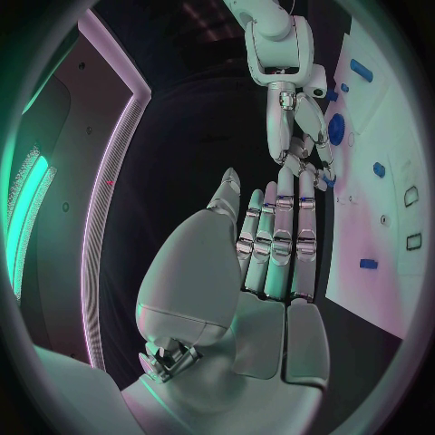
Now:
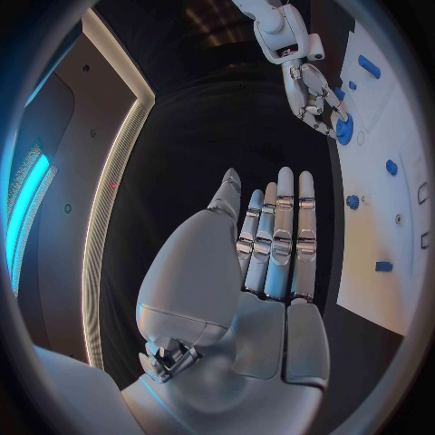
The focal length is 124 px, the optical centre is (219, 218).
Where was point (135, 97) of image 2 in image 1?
[131, 93]
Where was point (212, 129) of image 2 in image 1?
[209, 126]
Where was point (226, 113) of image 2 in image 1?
[222, 110]
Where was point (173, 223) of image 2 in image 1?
[170, 220]
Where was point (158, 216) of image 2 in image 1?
[155, 213]
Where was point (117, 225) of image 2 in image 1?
[114, 222]
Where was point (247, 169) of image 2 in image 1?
[243, 168]
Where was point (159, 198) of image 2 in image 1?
[157, 195]
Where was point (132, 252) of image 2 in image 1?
[130, 249]
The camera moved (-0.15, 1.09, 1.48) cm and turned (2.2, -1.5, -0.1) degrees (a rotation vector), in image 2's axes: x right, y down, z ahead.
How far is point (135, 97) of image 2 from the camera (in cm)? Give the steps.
Same point in image 1: (131, 93)
Lens distortion: too large to triangulate
Estimated depth ≈ 100.2 cm
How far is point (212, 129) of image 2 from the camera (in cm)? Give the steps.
Same point in image 1: (209, 126)
Lens distortion: too large to triangulate
Estimated depth ≈ 65.9 cm
